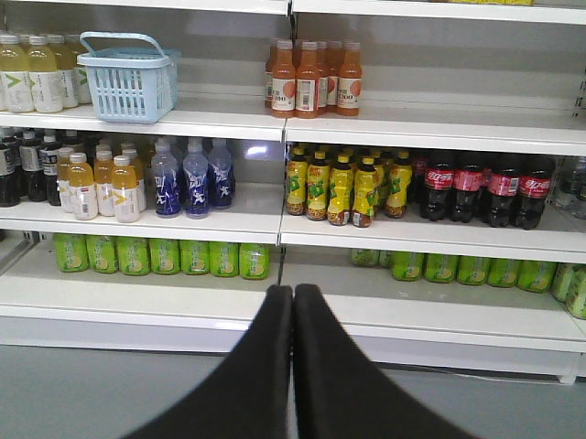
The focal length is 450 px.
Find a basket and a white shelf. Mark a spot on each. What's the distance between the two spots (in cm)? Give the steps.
Basket: pixel (129, 77), depth ≈ 106.4 cm
White shelf: pixel (230, 123), depth ≈ 103.2 cm
Gap in the image plane ≈ 26.4 cm
Depth gap = 106.4 - 103.2 = 3.2 cm
Distance = sqrt(gap in the image plane^2 + depth gap^2) = sqrt(26.4^2 + 3.2^2) = 26.6 cm
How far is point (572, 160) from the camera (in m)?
1.279
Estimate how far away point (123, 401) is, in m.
1.212
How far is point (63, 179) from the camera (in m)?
1.277
